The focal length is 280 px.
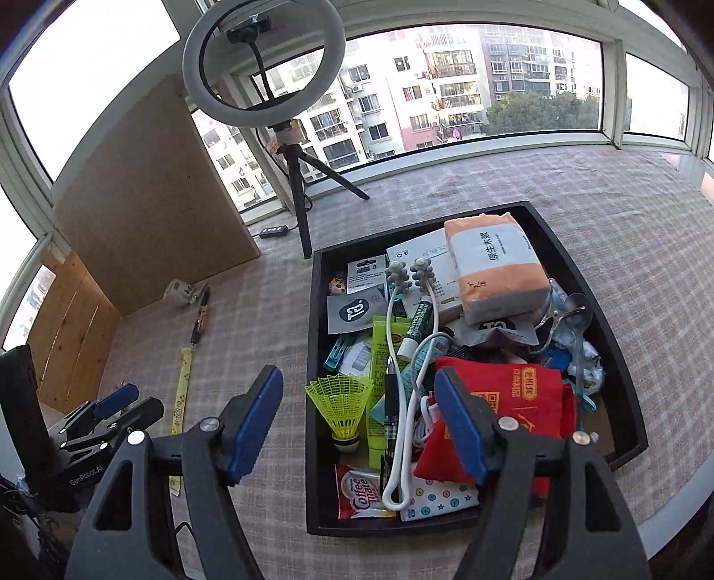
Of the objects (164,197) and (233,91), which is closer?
(233,91)

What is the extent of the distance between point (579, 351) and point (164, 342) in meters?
0.67

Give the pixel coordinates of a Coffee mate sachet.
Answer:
[359, 492]

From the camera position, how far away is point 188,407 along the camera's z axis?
0.35 meters

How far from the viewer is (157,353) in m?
0.45

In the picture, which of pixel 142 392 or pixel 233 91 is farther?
pixel 142 392

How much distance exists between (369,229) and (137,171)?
1.569ft

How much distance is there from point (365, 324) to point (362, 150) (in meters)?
0.43

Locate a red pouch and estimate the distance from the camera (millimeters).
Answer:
[512,401], 160 millimeters

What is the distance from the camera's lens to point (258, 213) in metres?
0.59

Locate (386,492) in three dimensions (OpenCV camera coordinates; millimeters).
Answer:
(23, 156, 178)

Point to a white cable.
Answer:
[402, 420]

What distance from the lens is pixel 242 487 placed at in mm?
256

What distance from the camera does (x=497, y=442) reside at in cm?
6.5

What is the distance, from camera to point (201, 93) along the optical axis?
0.927 ft

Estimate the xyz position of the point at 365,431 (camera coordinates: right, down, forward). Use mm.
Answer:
(8, 129, 243)

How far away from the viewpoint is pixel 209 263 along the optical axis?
513mm

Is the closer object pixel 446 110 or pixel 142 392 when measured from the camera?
pixel 142 392

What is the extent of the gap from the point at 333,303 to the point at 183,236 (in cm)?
37.0

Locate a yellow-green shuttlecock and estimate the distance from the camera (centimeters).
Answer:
[342, 406], 23.9 centimeters

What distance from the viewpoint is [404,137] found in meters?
0.52

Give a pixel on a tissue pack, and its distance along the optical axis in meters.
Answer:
(500, 267), 0.225 meters

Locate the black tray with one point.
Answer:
(606, 343)
